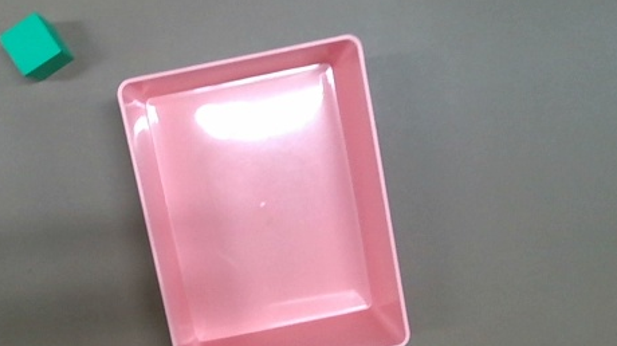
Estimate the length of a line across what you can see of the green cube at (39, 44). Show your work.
Actual size ≈ 5.7 cm
Opposite edges: (14, 62), (58, 32)
Size in pixels = √((58 − 14)² + (62 − 32)²) = 53 px
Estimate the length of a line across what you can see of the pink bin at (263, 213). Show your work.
Actual size ≈ 24.9 cm
Opposite edges: (149, 236), (385, 189)
Size in pixels = √((385 − 149)² + (236 − 189)²) = 241 px
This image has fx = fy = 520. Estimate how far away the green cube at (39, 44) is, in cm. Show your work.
Distance from the camera = focal length × actual size ÷ size in pixels = 520 × 5.7 ÷ 53 = 55.9 cm
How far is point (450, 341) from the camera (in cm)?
63.7
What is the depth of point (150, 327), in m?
0.64
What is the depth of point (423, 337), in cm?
63.7
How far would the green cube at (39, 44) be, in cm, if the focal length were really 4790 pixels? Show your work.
Distance from the camera = focal length × actual size ÷ size in pixels = 4790 × 5.7 ÷ 53 = 515.2 cm
